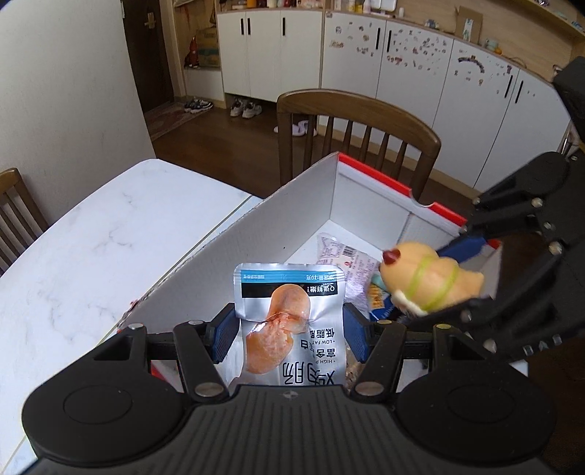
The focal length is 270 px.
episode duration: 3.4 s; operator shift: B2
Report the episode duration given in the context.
3.4 s
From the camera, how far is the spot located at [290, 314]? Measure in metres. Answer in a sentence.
Measured from the camera, the spot located at [290, 314] is 0.153m away.
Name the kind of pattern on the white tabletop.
Faint grey marble-like veining
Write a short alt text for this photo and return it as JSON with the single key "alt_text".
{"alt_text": "A black gripper over an open box of packaged items on a white table, with a wooden chair behind it."}
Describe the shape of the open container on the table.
It is a rectangular box with an open top.
